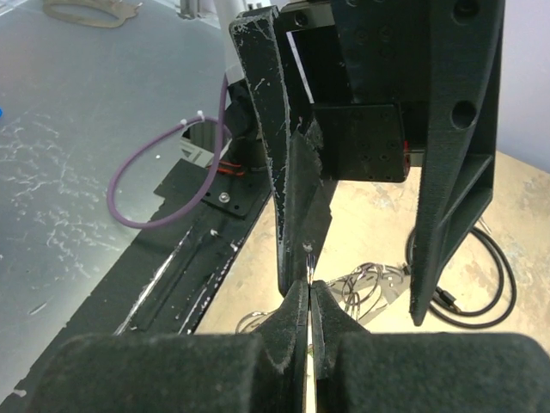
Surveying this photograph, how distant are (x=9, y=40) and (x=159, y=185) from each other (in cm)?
34.9

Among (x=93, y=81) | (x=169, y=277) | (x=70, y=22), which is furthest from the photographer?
(x=70, y=22)

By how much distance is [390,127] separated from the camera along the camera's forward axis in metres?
0.167

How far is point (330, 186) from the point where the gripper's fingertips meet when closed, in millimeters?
62

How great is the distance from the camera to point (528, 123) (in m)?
0.612

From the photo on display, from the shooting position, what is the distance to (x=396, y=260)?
0.482m

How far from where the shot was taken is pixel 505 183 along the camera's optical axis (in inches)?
23.55

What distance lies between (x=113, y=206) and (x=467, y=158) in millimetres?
411

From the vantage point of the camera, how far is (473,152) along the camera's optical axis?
15.1 cm

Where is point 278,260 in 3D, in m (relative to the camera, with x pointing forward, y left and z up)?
(0.163, -0.002, -0.023)

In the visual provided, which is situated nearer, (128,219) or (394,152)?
(394,152)

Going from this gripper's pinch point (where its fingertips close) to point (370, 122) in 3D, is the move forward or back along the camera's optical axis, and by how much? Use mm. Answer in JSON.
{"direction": "forward", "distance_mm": 21}

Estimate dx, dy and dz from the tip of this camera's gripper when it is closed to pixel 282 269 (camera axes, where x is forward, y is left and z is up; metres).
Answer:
(0.015, 0.011, 0.001)

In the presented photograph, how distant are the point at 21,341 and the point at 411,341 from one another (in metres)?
0.433

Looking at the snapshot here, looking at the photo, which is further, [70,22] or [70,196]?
[70,22]

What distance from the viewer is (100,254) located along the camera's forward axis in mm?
429

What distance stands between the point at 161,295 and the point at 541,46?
0.635m

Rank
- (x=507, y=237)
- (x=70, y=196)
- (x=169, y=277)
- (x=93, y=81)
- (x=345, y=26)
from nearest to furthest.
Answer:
1. (x=345, y=26)
2. (x=169, y=277)
3. (x=70, y=196)
4. (x=507, y=237)
5. (x=93, y=81)

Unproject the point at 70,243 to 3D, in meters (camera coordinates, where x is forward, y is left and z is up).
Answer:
(0.431, 0.222, -0.041)

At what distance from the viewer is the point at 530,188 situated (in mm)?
601

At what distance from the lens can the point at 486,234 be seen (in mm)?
528

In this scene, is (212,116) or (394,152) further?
(212,116)

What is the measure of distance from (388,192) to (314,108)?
0.406 m

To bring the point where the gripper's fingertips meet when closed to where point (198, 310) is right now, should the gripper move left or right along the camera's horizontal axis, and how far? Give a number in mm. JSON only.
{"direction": "left", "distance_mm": 96}

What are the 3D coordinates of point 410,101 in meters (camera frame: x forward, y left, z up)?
(0.155, -0.058, 0.045)

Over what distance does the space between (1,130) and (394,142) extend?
0.522m

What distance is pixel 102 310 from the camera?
395 mm
